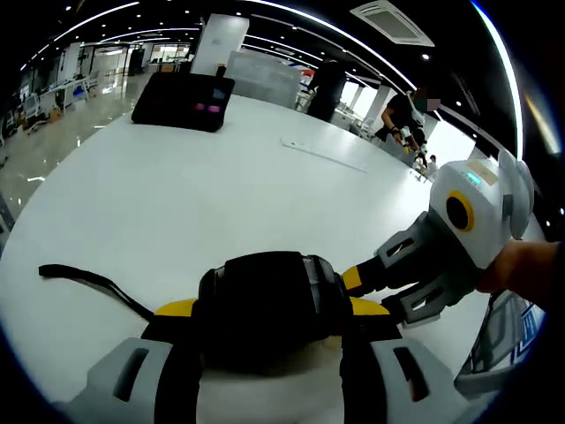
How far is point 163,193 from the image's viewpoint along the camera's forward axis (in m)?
0.20

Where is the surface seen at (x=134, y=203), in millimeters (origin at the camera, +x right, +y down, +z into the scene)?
(-172, -12, 177)

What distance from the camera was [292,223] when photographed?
0.796 feet

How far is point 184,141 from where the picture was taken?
0.31 metres

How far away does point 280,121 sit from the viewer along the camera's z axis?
0.62m

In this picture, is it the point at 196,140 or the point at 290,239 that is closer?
the point at 290,239

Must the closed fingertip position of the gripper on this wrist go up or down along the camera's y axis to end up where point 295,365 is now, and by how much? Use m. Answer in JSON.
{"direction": "down", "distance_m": 0.066}

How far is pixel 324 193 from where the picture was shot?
1.089ft

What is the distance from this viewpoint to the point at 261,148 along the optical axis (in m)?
0.39

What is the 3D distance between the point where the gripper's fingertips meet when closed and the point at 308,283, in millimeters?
46

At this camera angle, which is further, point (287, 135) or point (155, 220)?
point (287, 135)

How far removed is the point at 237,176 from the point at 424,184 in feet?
4.28

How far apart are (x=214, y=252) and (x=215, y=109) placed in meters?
0.34

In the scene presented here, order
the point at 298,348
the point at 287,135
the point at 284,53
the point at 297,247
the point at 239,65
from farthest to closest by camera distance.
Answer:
the point at 284,53 → the point at 239,65 → the point at 287,135 → the point at 297,247 → the point at 298,348

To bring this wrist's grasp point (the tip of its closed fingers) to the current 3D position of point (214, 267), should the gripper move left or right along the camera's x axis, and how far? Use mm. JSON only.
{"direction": "left", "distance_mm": 62}

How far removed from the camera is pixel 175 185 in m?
0.22

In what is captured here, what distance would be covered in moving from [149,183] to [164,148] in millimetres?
106

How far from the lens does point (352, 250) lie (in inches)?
9.57

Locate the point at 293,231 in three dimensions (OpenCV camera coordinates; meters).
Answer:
(0.020, 0.022, 0.233)

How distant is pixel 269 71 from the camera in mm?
891

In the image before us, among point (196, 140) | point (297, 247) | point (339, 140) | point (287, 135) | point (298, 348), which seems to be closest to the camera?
point (298, 348)

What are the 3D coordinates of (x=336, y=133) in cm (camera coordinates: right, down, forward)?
(29.3, -39.6, 83.3)

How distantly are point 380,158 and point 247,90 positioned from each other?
0.84 metres

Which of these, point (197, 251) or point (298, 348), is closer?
point (298, 348)

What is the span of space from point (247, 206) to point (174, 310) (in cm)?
17.3

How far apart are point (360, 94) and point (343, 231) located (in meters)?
6.87

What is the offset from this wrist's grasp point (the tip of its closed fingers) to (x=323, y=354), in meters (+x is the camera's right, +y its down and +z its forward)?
(0.038, 0.067, 0.013)
